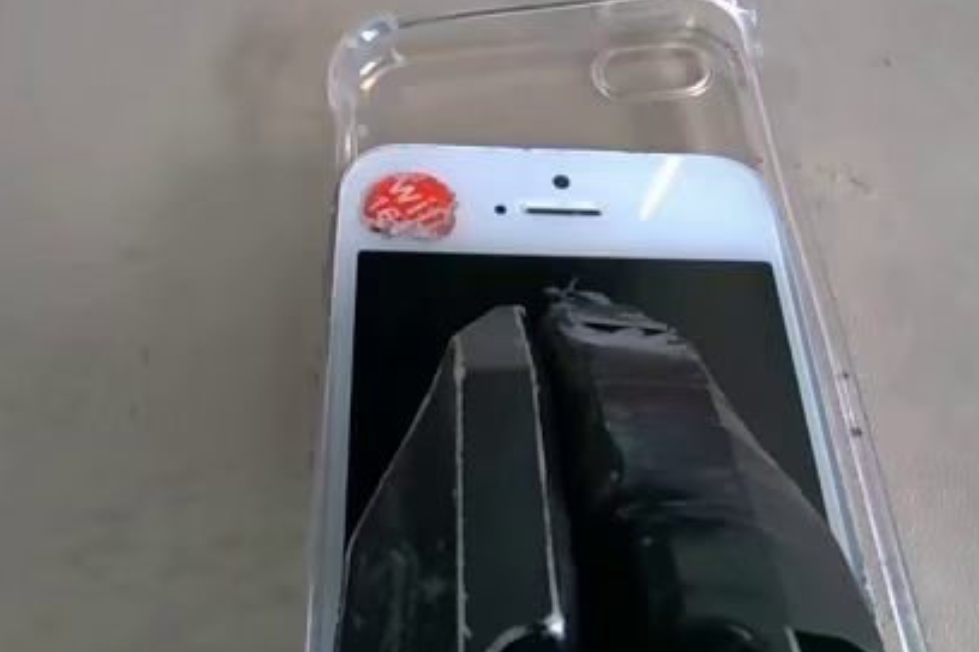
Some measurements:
Side to side, the width of the small red round sticker is about 12 mm.
The small red round sticker has a depth from the camera of 123 mm.
